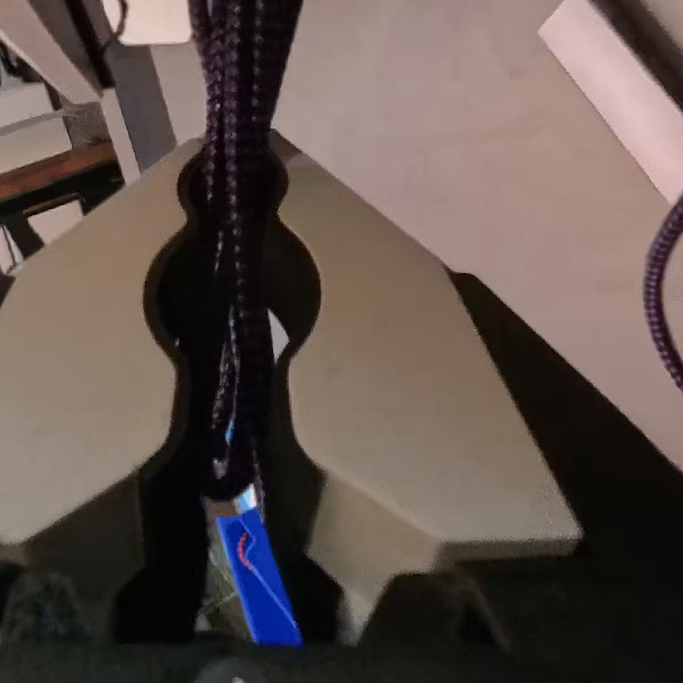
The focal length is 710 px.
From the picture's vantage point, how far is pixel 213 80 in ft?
0.362

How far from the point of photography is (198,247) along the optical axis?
0.352 ft

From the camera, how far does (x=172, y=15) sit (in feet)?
1.320

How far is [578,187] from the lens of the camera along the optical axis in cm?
22.9

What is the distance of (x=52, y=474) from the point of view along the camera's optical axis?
6.9cm

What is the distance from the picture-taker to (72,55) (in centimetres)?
10.8

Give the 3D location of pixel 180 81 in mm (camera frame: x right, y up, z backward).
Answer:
(-111, 178, -446)

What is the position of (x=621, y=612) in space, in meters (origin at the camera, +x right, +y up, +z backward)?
(0.022, -0.021, -0.068)

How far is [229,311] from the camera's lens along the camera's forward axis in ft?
0.402

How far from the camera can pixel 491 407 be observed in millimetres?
82

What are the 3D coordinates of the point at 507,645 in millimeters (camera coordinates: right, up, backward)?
(12, -23, -64)

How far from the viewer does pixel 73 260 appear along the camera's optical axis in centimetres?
9.3
